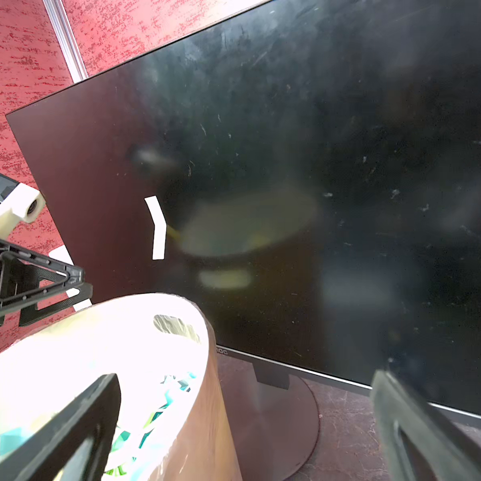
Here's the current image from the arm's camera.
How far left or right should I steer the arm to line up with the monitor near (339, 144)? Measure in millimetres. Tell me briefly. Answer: Close to 74 millimeters right.
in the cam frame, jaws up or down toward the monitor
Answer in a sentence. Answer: It has to go up to point at the monitor.
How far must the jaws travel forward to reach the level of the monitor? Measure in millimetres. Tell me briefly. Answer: 158 millimeters.
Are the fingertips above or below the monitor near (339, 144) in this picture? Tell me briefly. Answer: In the picture, the fingertips are below the monitor near (339, 144).
